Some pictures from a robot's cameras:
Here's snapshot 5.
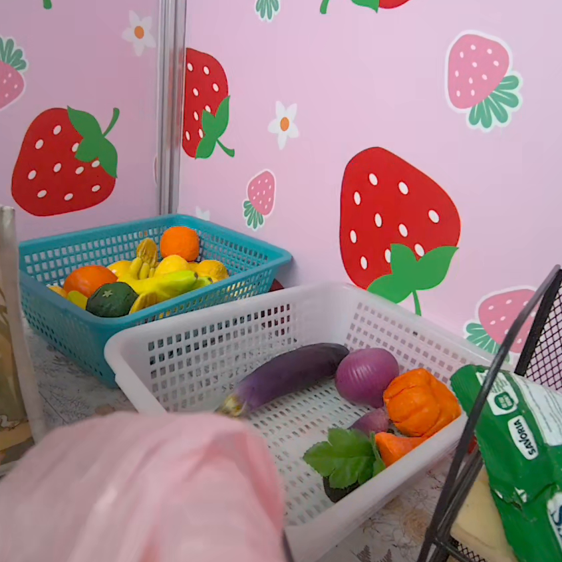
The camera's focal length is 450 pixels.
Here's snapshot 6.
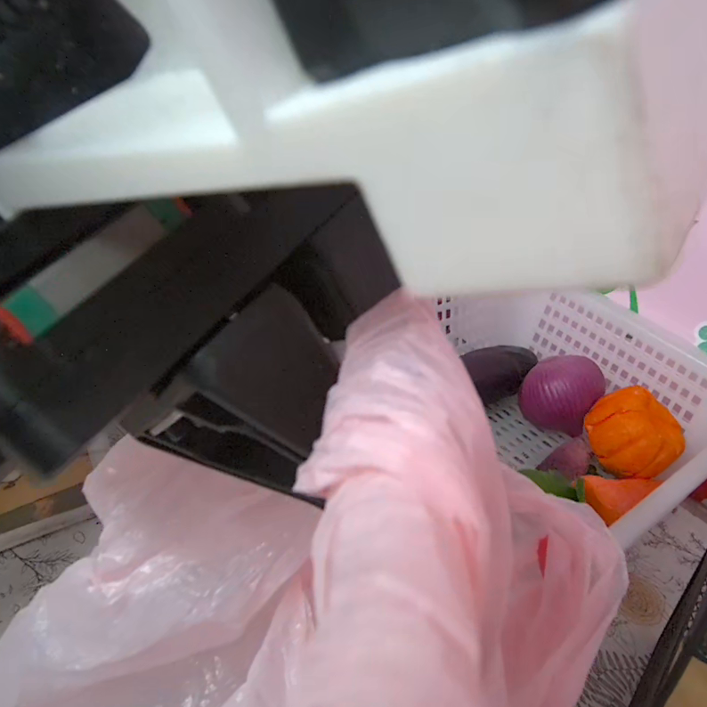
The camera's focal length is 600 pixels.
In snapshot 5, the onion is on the right.
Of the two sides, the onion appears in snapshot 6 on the right.
